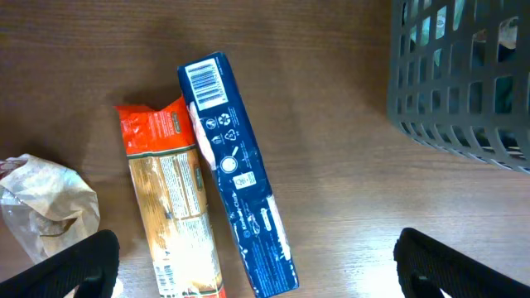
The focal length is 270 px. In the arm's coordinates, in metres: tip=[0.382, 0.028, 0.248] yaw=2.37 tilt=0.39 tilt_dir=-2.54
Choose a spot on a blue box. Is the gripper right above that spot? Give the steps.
Blue box: at (214, 103)
Going straight down, the gripper lands at: (250, 169)
Gap right in the image ≈ -0.037 m
Gap up in the image ≈ 0.068 m
Image right, in the arm's axes = (cos(yaw), sin(yaw)) = (cos(2.37), sin(2.37)) = (-0.717, 0.697)
Image up, in the arm's axes = (-sin(yaw), cos(yaw)) = (-0.697, -0.717)
Move = gap right · image right + gap up · image up = -0.037 · (-0.717, 0.697) + 0.068 · (-0.697, -0.717) = (-0.021, -0.075) m
Goal = tip + move = (0.382, 0.028) + (-0.021, -0.075) = (0.361, -0.047) m
Distance to move = √((-0.021)² + (-0.075)²) = 0.078 m
Lined up (within 0.02 m)? 0.078 ≥ 0.02, so no
